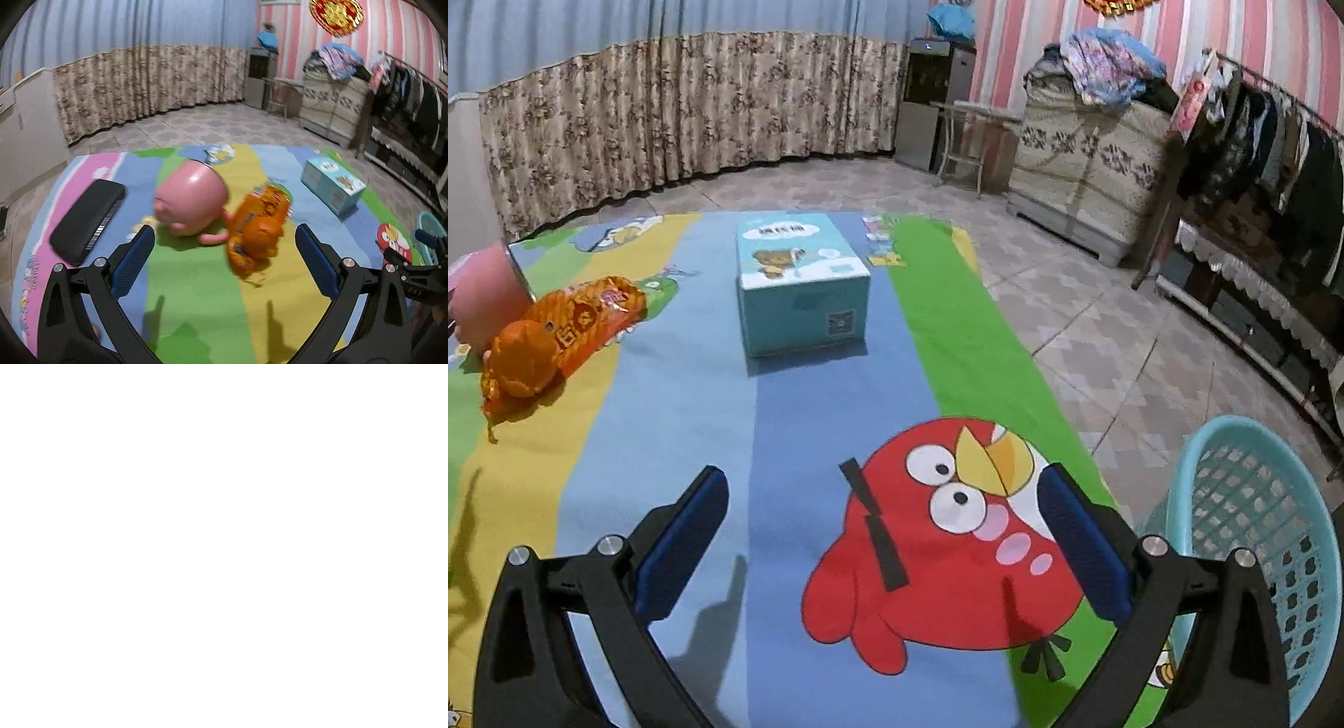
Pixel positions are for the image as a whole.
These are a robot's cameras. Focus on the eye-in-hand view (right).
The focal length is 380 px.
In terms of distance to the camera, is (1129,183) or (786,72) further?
(786,72)

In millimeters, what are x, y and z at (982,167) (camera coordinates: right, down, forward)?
(537, -1192, 2052)

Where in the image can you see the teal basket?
(1248, 524)

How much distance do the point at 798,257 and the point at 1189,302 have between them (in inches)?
77.43

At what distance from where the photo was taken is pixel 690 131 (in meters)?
1.651

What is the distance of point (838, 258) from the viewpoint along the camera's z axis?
21.2 cm

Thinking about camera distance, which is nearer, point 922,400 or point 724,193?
point 922,400

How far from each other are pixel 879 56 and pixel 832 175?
42.02 inches

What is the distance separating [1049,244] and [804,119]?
175.1 centimetres

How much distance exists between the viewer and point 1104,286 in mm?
1480

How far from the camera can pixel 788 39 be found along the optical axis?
5.313 ft

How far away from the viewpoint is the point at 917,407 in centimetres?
19.6

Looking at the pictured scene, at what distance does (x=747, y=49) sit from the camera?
1.516m

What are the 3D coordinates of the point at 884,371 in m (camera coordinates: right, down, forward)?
(-0.006, 0.004, 0.212)

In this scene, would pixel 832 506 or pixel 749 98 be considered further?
pixel 749 98

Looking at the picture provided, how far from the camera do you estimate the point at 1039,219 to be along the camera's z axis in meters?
1.850

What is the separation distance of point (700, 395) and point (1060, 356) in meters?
1.054

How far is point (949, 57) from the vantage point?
1880mm
